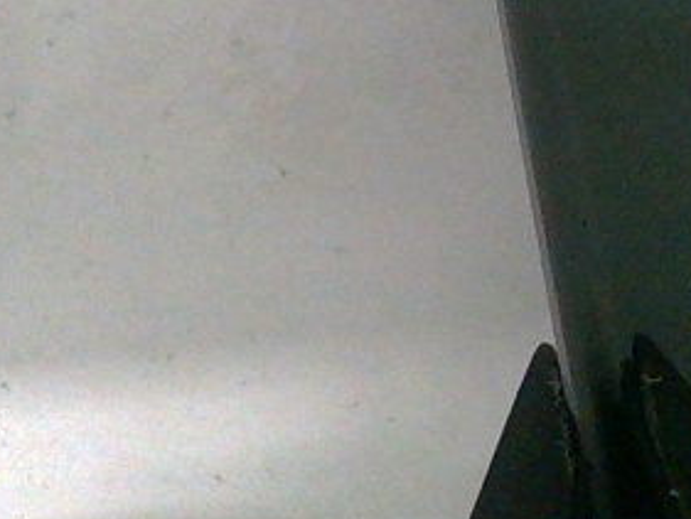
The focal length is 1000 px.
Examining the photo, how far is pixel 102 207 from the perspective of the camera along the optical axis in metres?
0.20

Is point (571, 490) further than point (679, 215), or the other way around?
point (679, 215)

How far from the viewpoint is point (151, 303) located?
7.61 inches

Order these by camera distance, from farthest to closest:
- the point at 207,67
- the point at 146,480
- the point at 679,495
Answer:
the point at 207,67 > the point at 146,480 > the point at 679,495

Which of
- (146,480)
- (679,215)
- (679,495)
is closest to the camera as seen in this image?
(679,495)

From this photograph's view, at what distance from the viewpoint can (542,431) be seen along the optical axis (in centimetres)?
8.2

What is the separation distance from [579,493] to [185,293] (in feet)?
0.41

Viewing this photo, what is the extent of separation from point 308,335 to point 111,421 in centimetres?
3.6

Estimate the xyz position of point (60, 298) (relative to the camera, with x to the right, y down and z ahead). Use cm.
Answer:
(-5.2, 0.7, 19.5)

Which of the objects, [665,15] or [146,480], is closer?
[665,15]

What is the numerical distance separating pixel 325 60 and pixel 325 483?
0.09m

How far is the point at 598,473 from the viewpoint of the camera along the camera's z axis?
0.296 feet

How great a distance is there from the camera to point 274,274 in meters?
0.19

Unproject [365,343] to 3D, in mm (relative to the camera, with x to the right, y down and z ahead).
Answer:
(4, 15, 186)

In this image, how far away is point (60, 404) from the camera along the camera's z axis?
0.611 feet

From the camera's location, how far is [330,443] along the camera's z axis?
0.594 feet

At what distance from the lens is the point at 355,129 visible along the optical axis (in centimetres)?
20.4

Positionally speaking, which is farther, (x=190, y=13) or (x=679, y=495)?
(x=190, y=13)

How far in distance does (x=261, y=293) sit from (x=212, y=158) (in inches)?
1.27

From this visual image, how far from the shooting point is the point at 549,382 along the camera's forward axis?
0.09 m

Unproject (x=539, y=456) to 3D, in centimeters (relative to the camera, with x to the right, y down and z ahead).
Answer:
(1.5, 1.6, 8.0)

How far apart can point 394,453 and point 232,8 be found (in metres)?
0.11

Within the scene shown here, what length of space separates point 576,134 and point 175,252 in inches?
4.04
